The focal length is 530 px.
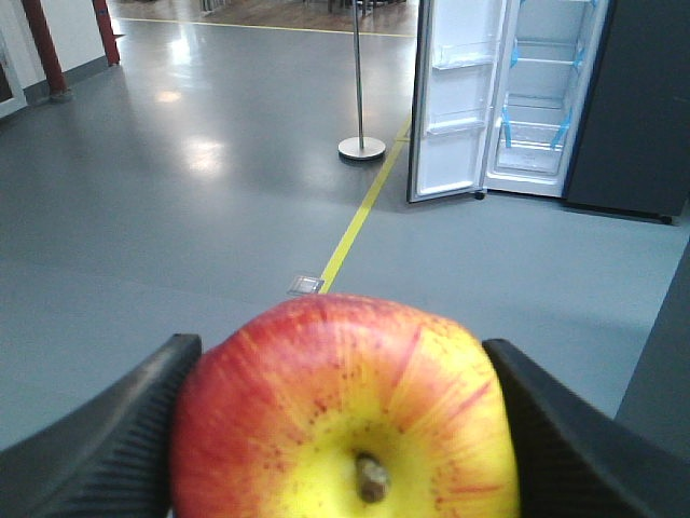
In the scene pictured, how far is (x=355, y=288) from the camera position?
2.008 metres

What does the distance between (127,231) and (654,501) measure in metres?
2.541

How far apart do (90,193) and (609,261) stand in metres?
2.410

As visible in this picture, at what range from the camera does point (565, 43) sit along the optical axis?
8.395 ft

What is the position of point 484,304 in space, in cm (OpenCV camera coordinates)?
(51.2, 22.3, 192.6)

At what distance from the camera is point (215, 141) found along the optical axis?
323.6 cm

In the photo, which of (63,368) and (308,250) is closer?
(63,368)

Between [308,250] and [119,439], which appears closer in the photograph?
[119,439]

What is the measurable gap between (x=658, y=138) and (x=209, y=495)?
249.7 cm

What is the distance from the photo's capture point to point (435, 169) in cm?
238.7

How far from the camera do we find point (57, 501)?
65mm

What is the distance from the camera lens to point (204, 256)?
2.223 metres

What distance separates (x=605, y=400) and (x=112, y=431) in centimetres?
173.8

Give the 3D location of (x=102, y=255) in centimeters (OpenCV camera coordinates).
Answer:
(-99.6, 5.1, 225.1)

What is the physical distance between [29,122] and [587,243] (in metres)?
3.423

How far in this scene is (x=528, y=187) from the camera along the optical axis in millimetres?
2535

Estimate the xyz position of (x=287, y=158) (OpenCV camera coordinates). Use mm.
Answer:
(-308, -478, 3018)

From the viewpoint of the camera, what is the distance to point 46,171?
294.5cm

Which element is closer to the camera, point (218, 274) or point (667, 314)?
point (667, 314)

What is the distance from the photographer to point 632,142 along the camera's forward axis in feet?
7.274

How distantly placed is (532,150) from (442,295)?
37.30 inches

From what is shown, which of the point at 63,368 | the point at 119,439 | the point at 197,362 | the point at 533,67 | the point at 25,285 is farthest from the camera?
the point at 533,67

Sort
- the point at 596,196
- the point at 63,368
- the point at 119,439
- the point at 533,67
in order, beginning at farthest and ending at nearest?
the point at 533,67 > the point at 596,196 > the point at 63,368 > the point at 119,439
